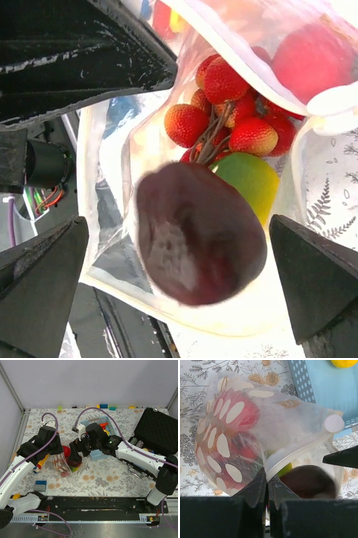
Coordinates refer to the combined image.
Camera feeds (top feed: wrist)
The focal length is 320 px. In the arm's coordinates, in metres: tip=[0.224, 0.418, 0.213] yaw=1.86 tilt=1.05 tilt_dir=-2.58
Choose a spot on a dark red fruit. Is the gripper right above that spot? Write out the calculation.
Dark red fruit: pixel (200, 238)
Going straight down, the gripper lands at: (205, 221)
Error right in the picture ~ -0.002 m
Error up in the picture ~ -0.009 m
Picture right, in the arm's axes = (cos(yaw), sin(yaw)) = (cos(1.86), sin(1.86)) = (-0.285, 0.958)
Picture up, in the arm's axes = (-sin(yaw), cos(yaw)) = (-0.958, -0.285)
Move = error right * picture right + error up * picture up = -0.002 * (-0.285, 0.958) + (-0.009) * (-0.958, -0.285) = (0.009, 0.001) m
Goal = tip + move = (0.224, 0.418) + (0.009, 0.001) = (0.233, 0.419) m
Length of the move = sqrt(0.009**2 + 0.001**2) = 0.009 m
Lined up (within 0.02 m)? 0.009 < 0.02, so yes
